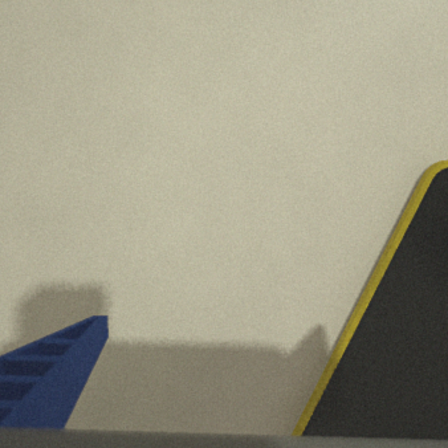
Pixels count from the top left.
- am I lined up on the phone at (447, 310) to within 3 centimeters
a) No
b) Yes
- a
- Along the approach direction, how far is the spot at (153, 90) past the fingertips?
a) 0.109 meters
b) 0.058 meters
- a
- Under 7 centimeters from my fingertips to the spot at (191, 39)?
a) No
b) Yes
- a
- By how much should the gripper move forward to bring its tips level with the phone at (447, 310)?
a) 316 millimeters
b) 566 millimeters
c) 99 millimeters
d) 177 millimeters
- c
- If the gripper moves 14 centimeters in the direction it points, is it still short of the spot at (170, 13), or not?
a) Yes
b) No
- b
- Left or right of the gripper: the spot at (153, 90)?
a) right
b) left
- b
